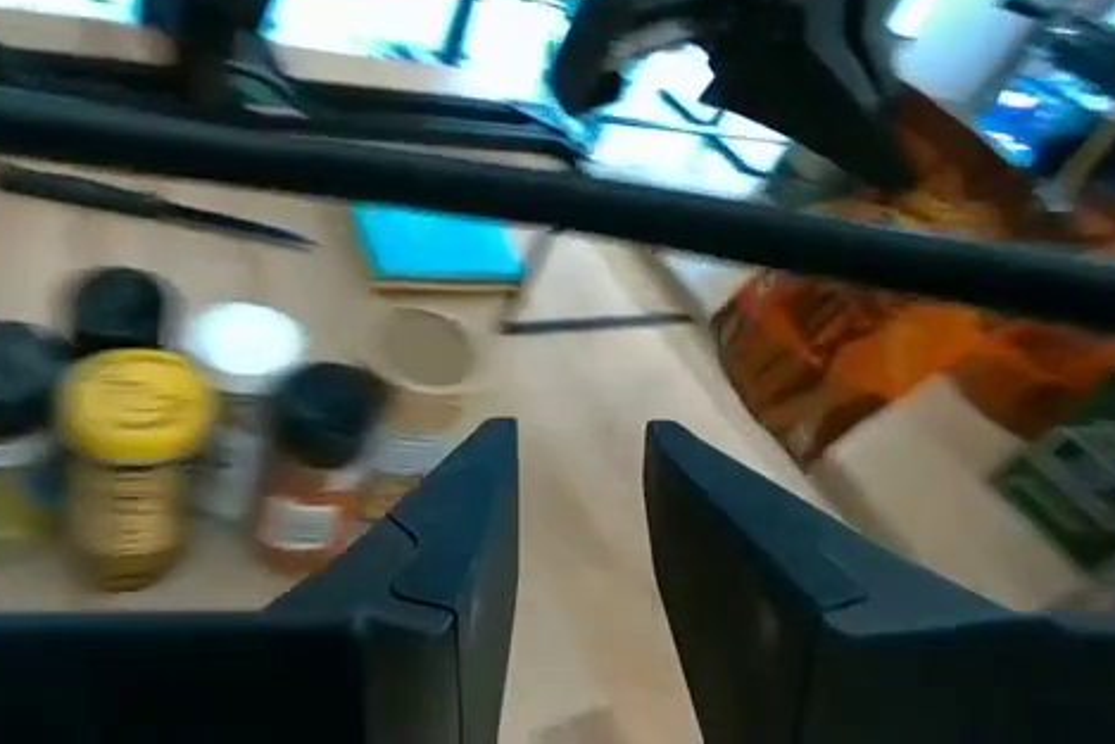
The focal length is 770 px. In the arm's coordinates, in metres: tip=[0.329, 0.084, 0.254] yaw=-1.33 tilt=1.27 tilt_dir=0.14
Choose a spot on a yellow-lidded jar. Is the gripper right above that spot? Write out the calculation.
Yellow-lidded jar: pixel (136, 398)
Where the gripper would land: below the image
Offset right in the image: about -0.106 m
Offset up in the image: about 0.131 m
Image right, in the arm's axes = (cos(yaw), sin(yaw)) = (cos(-1.33), sin(-1.33)) = (0.238, -0.971)
Image up, in the arm's axes = (-sin(yaw), cos(yaw)) = (0.971, 0.238)
Move = offset right * image right + offset up * image up = -0.106 * (0.238, -0.971) + 0.131 * (0.971, 0.238) = (0.102, 0.134) m
Goal = tip + move = (0.329, 0.084) + (0.102, 0.134) = (0.431, 0.218) m
Length of the move = sqrt(0.102^2 + 0.134^2) = 0.168 m
Lined up (within 0.02 m)? 0.168 >= 0.02, so no
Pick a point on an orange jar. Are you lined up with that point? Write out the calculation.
Orange jar: pixel (326, 400)
Where the gripper would land: below the image
Offset right in the image: about -0.038 m
Offset up in the image: about 0.156 m
Image right, in the arm's axes = (cos(yaw), sin(yaw)) = (cos(-1.33), sin(-1.33)) = (0.238, -0.971)
Image up, in the arm's axes = (-sin(yaw), cos(yaw)) = (0.971, 0.238)
Move = offset right * image right + offset up * image up = -0.038 * (0.238, -0.971) + 0.156 * (0.971, 0.238) = (0.142, 0.074) m
Goal = tip + move = (0.329, 0.084) + (0.142, 0.074) = (0.471, 0.158) m
Length of the move = sqrt(0.142^2 + 0.074^2) = 0.160 m
Lined up (within 0.02 m)? 0.160 >= 0.02, so no
